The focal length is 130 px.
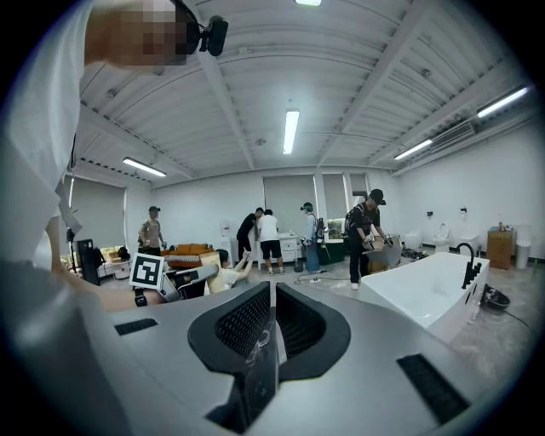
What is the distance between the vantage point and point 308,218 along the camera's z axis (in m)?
2.48

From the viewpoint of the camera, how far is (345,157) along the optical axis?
10.452 ft

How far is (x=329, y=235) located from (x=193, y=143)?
4.15 meters

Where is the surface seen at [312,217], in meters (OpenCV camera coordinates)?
(0.744, -0.067, 2.445)

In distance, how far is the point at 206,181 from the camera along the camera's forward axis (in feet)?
11.53

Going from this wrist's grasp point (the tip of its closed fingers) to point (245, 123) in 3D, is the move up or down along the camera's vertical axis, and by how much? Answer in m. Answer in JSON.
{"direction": "up", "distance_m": 1.724}

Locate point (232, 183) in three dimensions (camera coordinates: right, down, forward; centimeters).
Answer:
(-117.5, -108.0, 352.9)

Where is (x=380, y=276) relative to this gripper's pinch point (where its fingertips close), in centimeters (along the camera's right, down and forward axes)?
(98.4, 45.5, 82.5)

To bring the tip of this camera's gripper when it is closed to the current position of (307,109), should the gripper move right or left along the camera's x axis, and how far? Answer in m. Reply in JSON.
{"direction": "right", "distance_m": 0.540}

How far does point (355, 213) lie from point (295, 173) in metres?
2.37

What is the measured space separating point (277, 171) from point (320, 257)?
2.58m

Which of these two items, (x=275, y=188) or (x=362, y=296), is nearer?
(x=362, y=296)

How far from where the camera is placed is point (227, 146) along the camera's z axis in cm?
249.5

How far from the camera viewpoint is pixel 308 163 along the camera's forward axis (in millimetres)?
3277

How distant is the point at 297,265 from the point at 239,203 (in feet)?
7.29

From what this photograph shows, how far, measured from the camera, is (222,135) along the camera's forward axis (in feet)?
6.91

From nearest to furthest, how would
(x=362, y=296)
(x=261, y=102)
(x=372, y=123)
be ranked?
(x=362, y=296) < (x=261, y=102) < (x=372, y=123)

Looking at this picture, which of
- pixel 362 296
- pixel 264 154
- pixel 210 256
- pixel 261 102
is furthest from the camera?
pixel 264 154

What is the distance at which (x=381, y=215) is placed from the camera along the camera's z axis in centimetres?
333.0

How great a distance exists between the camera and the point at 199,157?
8.971 feet

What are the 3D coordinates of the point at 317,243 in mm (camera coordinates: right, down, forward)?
(913, 483, 2612)

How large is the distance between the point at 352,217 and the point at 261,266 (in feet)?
7.66

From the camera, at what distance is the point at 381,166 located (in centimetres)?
314.2

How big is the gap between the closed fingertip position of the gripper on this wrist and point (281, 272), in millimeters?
2732

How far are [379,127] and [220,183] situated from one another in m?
4.12

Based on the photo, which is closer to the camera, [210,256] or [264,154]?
[210,256]

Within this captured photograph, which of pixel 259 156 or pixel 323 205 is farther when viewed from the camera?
pixel 323 205
